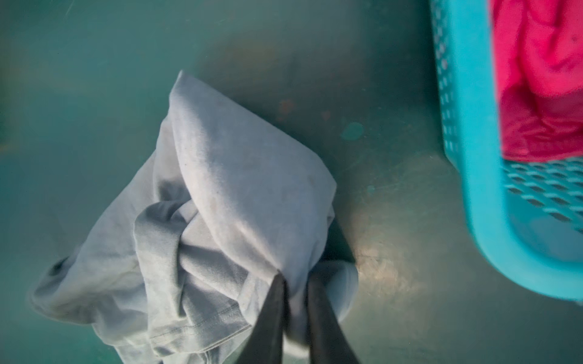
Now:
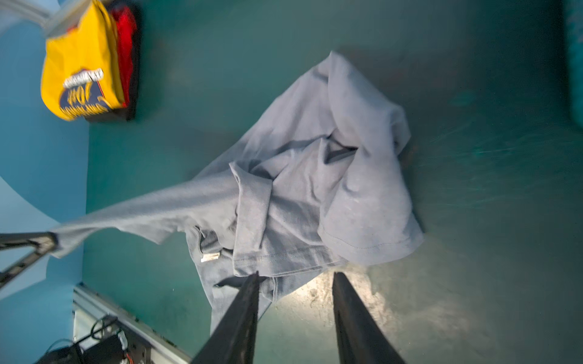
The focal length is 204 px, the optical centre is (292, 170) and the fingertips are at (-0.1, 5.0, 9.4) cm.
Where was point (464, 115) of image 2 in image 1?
[355, 150]
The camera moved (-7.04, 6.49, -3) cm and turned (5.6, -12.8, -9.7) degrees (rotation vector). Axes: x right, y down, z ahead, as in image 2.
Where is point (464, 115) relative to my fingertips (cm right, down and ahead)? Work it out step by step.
Match in image 1: (355, 150)
Lens distortion: small
With the camera's turn undone = (355, 150) rotated by (-5.6, 12.8, 9.7) degrees = (410, 185)
Shift in y = 185 - 115 = 70 px
Pixels from centre = 185 - 170 = 15 px
Depth = (focal length × move down - pixels from centre × move ahead) / shift = (204 × 6.49 - 15 × (-3)) / 70 = (1323.96 - (-45)) / 70 = 1368.96 / 70 = 19.6 cm
Right of the camera ≈ 16.5 cm
Down from the camera ≈ -5.0 cm
Offset = (right, down, depth) - fingertips = (16.5, -5.0, 19.6) - (-0.1, 5.0, 9.4) = (16.6, -10.0, 10.2) cm
Between the fingers? no
